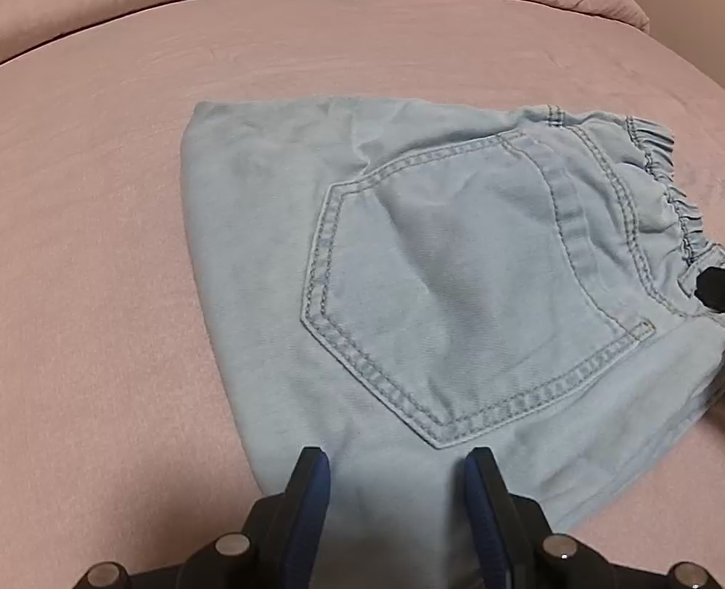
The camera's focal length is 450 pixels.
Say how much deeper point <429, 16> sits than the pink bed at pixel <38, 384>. Point <429, 16> sits 27.4 centimeters further back.
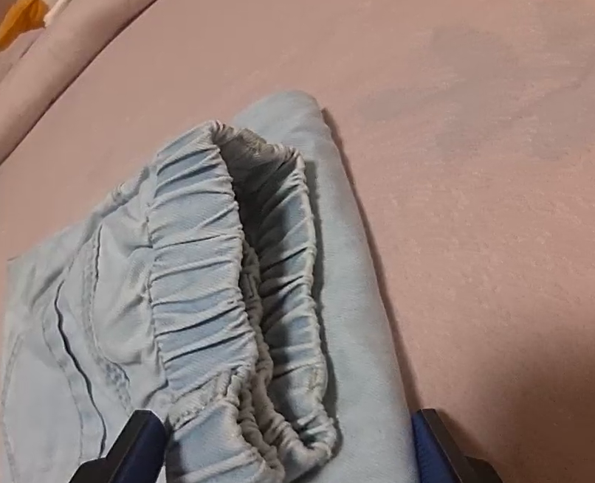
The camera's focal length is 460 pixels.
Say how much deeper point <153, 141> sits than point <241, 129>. Point <153, 141> sits 13.4 centimeters further back.
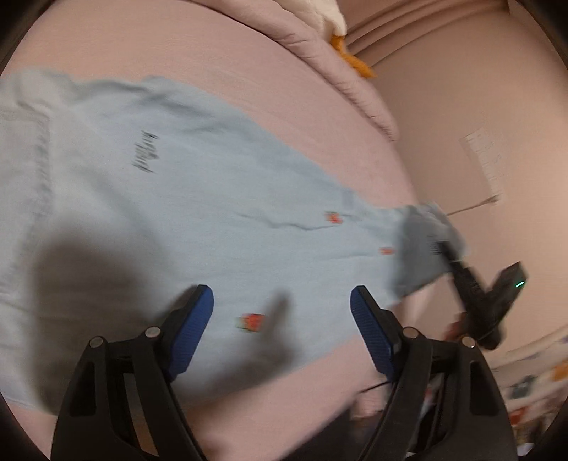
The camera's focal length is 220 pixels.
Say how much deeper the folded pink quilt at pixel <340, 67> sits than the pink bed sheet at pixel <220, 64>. The folded pink quilt at pixel <340, 67> sits 26.8 centimeters further back.
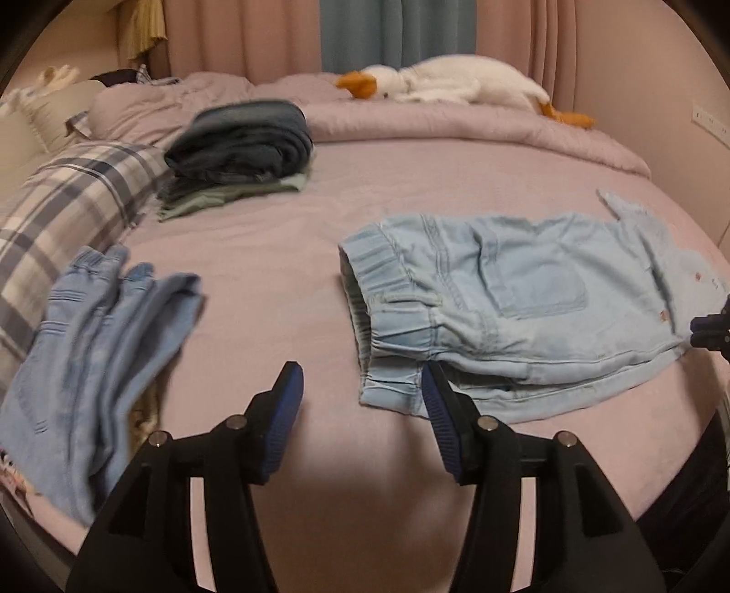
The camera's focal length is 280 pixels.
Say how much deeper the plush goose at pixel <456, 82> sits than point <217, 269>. The plush goose at pixel <456, 82> sits 34.1 centimeters further back.
